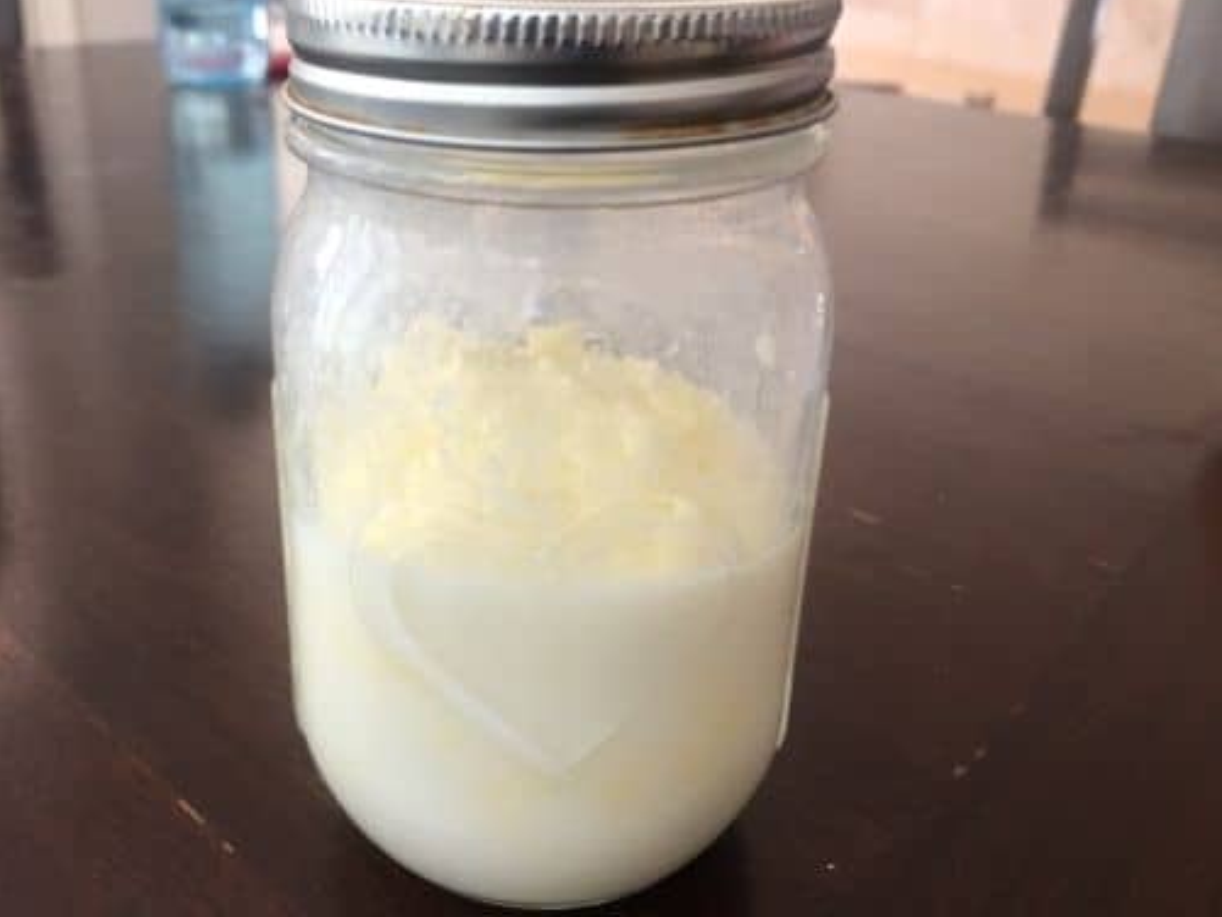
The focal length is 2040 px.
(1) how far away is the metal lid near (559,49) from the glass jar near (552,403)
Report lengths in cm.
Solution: 5.5 cm.
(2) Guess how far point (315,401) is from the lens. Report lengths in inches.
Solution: 12.1 in.
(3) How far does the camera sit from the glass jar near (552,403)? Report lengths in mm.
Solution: 288 mm.
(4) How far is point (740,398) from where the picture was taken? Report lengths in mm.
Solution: 308 mm.
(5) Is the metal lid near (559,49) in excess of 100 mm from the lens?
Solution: Yes.
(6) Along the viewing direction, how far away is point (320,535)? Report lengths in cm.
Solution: 29.7 cm.
